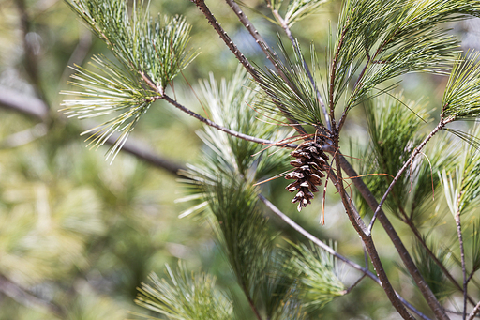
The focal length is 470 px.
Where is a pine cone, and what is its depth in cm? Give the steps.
Pixel: (307, 172)
Opposite edges: (298, 210), (313, 141)
Apparent span = √((313 − 298)² + (210 − 141)²) = 71 px
Physical span ≈ 10.0 cm
Distance from the camera = focal length × physical span ÷ apparent span = 470 × 10.0 ÷ 71 = 66.2 cm
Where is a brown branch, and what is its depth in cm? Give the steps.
Pixel: (223, 128)
Opposite edges: (161, 98), (294, 147)
Apparent span = √((294 − 161)² + (147 − 98)²) = 142 px
Physical span ≈ 23.4 cm
Distance from the camera = focal length × physical span ÷ apparent span = 470 × 23.4 ÷ 142 = 77.5 cm
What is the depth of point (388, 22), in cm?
70.8
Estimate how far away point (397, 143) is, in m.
0.919
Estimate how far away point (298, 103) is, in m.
0.686
